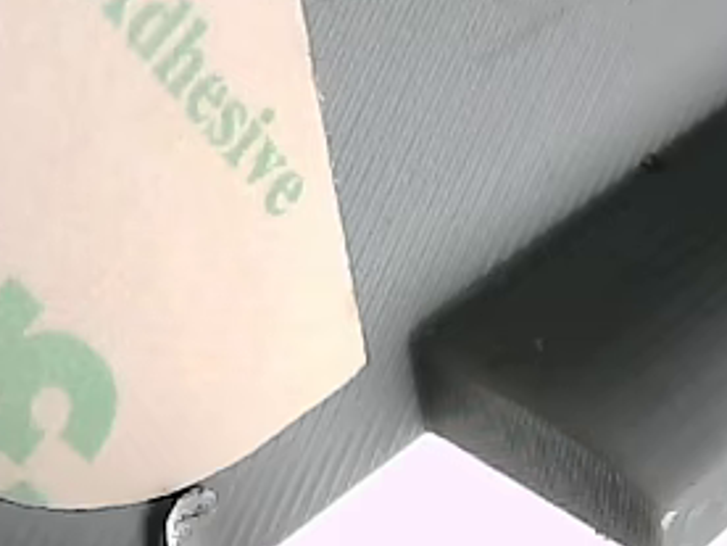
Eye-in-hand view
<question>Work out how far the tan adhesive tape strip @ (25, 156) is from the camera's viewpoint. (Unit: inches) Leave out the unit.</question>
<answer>3.5</answer>
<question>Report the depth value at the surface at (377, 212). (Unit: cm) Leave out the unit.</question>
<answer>11.0</answer>
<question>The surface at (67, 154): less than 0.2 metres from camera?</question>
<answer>Yes.</answer>
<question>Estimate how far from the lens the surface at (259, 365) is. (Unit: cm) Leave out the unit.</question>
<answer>10.6</answer>
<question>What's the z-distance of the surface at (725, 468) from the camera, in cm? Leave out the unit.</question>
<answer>10.8</answer>
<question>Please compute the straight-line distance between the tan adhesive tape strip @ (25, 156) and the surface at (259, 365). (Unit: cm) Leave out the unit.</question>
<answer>2.4</answer>
